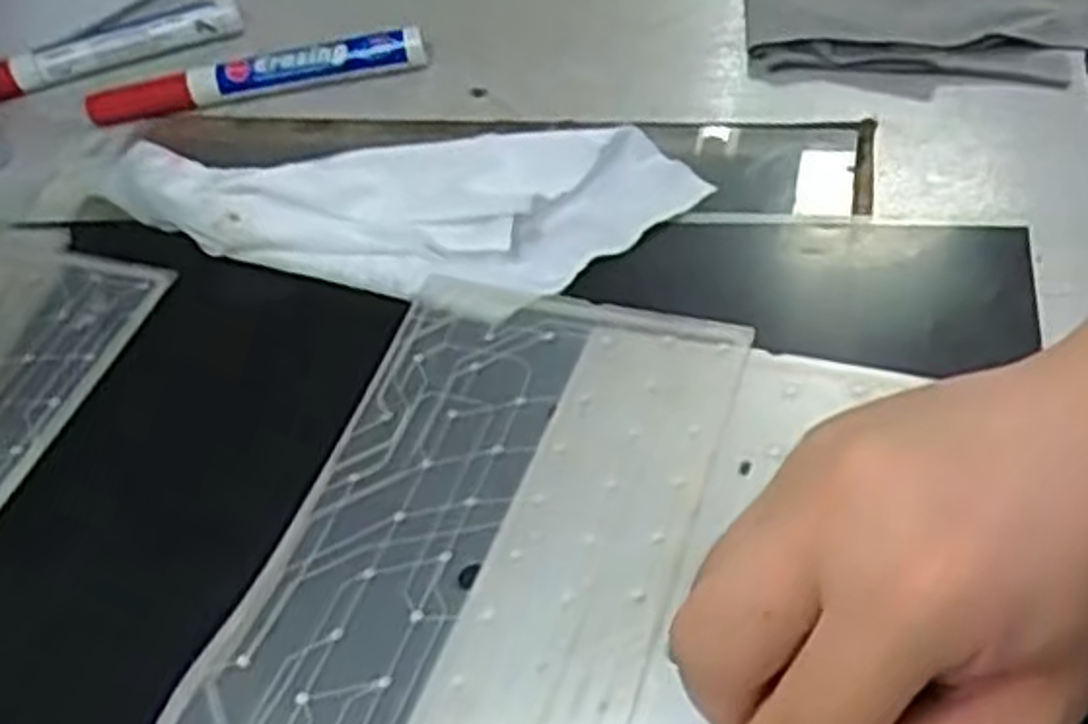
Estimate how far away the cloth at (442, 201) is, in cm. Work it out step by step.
Opposite edges: (111, 201), (711, 186)
True size across the line of sight ~ 21.2 cm
Size in pixels = sqrt((711 - 111)**2 + (201 - 186)**2) = 600 px
Focal length ~ 1140 px
Distance from the camera = focal length * true size / size in pixels = 1140 * 21.2 / 600 = 40.3 cm
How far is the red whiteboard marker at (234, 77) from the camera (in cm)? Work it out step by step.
Opposite edges: (84, 109), (426, 44)
True size across the line of sight ~ 14.5 cm
Size in pixels = sqrt((426 - 84)**2 + (109 - 44)**2) = 348 px
Distance from the camera = focal length * true size / size in pixels = 1140 * 14.5 / 348 = 47.5 cm
